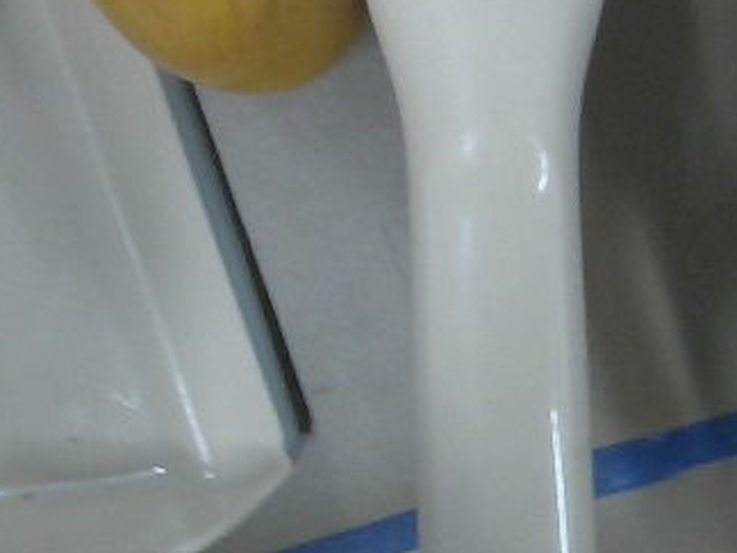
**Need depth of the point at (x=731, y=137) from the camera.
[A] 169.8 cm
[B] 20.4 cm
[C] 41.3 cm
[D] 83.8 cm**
B

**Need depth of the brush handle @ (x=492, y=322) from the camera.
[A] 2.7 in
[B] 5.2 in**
B

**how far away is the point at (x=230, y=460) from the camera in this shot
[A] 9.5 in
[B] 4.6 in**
A

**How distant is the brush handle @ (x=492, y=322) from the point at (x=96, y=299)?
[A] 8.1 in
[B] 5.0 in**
B

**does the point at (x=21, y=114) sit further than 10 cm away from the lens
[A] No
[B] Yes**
B

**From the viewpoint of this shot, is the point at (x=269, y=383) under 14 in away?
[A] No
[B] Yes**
B

